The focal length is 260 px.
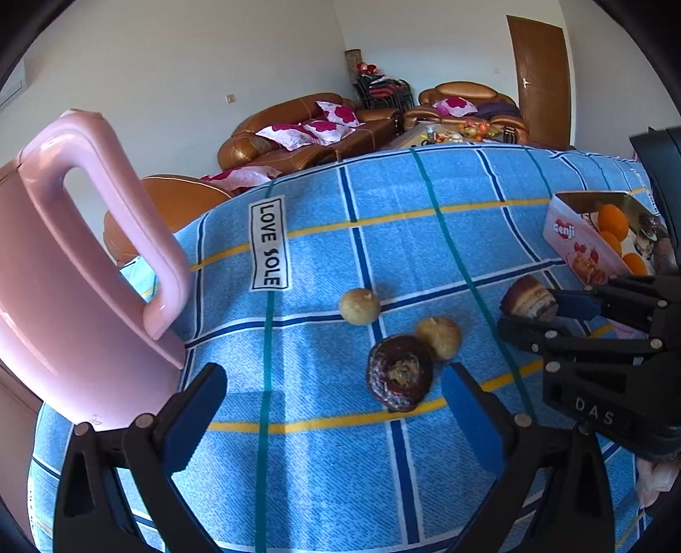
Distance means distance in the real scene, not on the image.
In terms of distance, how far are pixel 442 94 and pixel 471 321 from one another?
3841mm

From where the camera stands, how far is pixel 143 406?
0.14 meters

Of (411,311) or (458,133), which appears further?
(458,133)

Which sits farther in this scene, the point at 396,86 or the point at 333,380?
the point at 396,86

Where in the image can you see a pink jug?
[64, 298]

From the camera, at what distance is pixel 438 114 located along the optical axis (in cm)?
239.9

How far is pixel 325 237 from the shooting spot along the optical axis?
0.717 feet

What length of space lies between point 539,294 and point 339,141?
2.31m

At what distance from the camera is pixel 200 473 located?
11.5cm

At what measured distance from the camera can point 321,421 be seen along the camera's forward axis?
13.2 cm

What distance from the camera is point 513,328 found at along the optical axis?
0.425 feet

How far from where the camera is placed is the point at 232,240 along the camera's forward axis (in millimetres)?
231

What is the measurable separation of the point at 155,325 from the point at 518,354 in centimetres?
24.7

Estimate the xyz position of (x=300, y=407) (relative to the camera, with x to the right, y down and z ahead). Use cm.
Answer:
(-1.9, 6.8, 14.1)

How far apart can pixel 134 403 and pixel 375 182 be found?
27.7 centimetres

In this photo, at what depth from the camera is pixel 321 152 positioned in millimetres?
1747

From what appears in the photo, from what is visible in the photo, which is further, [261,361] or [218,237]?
[218,237]

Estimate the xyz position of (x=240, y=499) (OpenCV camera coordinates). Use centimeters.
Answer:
(-5.0, 11.4, 10.1)
